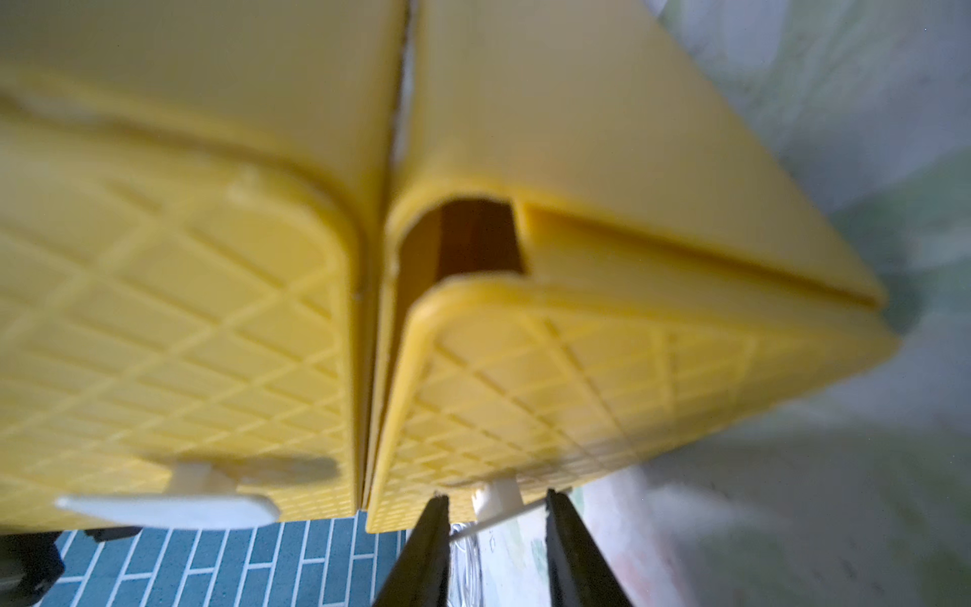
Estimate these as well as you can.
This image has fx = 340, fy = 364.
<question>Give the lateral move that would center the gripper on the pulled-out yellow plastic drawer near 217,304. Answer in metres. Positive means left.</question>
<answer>0.034</answer>
